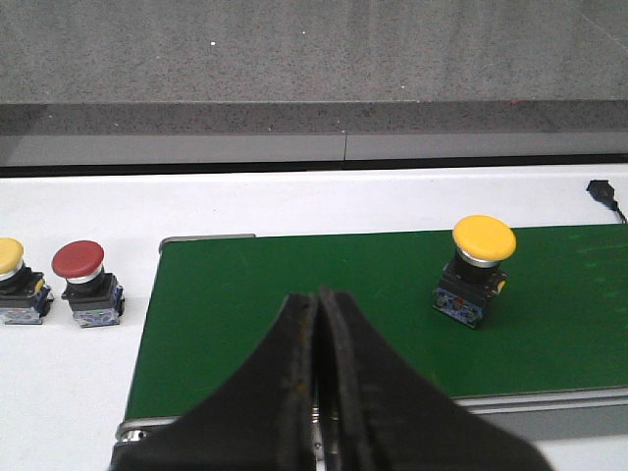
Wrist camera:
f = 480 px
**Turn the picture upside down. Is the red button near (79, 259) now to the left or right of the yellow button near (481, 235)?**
Right

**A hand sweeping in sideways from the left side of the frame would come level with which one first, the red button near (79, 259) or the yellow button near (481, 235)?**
The red button

